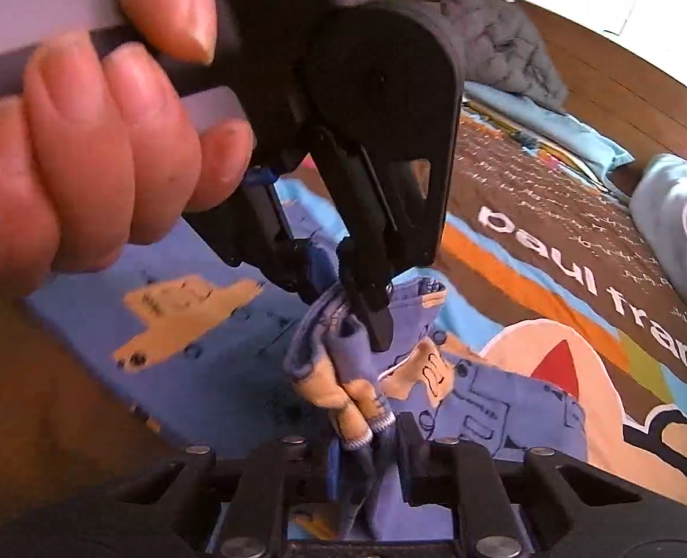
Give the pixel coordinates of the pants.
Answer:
[507, 412]

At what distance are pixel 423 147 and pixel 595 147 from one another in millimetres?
1506

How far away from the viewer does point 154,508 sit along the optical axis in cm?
6.1

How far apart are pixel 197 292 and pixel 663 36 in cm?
203.6

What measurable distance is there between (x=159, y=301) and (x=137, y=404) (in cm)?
6.6

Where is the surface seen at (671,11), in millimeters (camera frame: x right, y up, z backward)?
(1342, 1190, -1177)

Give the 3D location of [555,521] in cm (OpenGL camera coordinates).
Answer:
(3.7, -4.2, -6.1)

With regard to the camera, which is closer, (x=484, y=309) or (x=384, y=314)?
(x=384, y=314)

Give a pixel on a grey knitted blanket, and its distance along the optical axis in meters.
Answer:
[483, 33], 1.287 meters

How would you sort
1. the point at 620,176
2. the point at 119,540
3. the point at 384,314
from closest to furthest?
the point at 119,540
the point at 384,314
the point at 620,176

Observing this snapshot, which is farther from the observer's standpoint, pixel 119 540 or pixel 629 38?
pixel 629 38

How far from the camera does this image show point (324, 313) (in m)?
0.15

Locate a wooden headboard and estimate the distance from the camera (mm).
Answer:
(658, 109), 1310 mm

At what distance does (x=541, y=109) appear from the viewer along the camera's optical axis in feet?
4.40

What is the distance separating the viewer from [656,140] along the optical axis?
1.34 meters

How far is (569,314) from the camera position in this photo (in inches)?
15.29

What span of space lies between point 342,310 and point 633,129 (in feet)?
5.88

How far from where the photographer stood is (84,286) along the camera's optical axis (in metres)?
0.20

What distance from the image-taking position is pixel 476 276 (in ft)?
1.26

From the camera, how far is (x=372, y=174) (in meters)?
0.13
